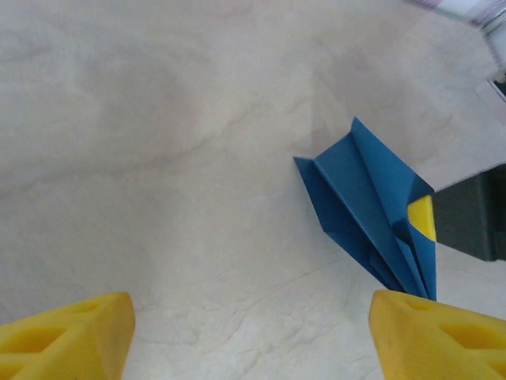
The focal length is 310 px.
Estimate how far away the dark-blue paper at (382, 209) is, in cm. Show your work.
Physical span ≈ 9.7 cm
Opposite edges: (345, 250), (416, 174)
Apparent span = √((416 - 345)² + (250 - 174)²) = 104 px
Distance from the camera = focal length · physical span / apparent span = 310 · 9.7 / 104 = 28.9 cm
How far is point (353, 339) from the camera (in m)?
0.278
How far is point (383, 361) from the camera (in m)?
0.087
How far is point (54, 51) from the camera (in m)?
0.261
